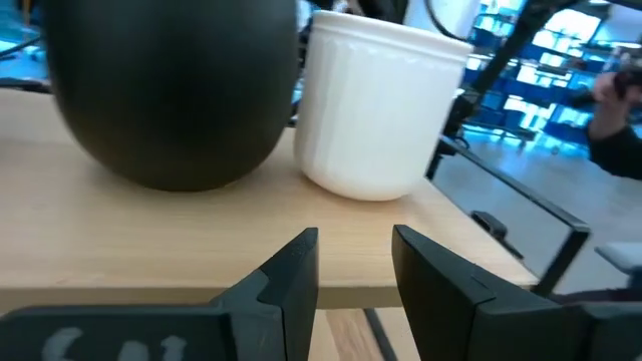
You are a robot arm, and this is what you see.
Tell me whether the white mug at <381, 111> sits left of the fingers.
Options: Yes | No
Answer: No
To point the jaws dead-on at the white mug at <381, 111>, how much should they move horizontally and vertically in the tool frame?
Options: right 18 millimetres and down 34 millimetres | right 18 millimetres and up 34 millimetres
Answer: right 18 millimetres and up 34 millimetres
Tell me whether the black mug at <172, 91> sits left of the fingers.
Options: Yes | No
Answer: Yes
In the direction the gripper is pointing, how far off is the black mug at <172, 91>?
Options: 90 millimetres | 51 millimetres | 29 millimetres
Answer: 29 millimetres
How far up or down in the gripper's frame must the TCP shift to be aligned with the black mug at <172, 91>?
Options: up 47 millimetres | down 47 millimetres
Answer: up 47 millimetres
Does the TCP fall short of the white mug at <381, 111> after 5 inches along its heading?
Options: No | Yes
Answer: No
